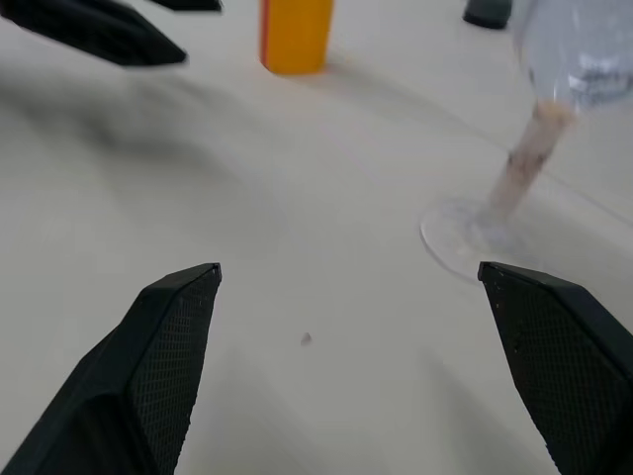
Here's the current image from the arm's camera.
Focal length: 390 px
In terms of distance from the camera, by what margin does the surface at (450,270) exceed the surface at (533,412)? [centimetres] That's about 11.3 cm.
Give the depth of the surface at (514,327) relative to the camera. [centimetres] It's roughly 8.6 cm from the lens.
What's the depth to the surface at (154,366)? [centimetres] 6.3 cm from the camera.
Which is farther from the spot the photo was taken from, the surface at (94,144) or the surface at (214,275)? The farther one is the surface at (94,144).
Quick one: depth of the surface at (297,327)? [centimetres] Approximately 14.9 cm.
